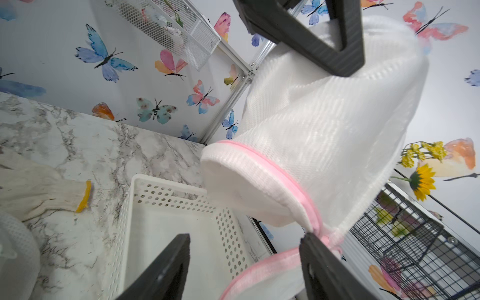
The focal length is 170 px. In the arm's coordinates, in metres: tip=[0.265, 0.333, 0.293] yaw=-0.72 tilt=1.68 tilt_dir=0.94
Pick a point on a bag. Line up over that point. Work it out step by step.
Bag: at (324, 130)
Going straight down, the gripper lands at: (242, 244)
Offset right in the picture ≈ 0.000 m
Offset up in the picture ≈ 0.018 m
Picture right, in the arm's axes = (cos(yaw), sin(yaw)) = (cos(-0.72), sin(-0.72)) = (0.752, -0.659)
Picture up, in the arm's axes = (-sin(yaw), cos(yaw)) = (0.659, 0.752)
Move = offset right × picture right + offset up × picture up = 0.000 × (0.752, -0.659) + 0.018 × (0.659, 0.752) = (0.012, 0.014) m
Target = tip + move = (0.265, 0.333) + (0.012, 0.014) = (0.277, 0.347) m
Length of the move = √(0.012² + 0.014²) = 0.018 m
Lined up before moving (within 0.02 m)? 0.018 < 0.02, so yes
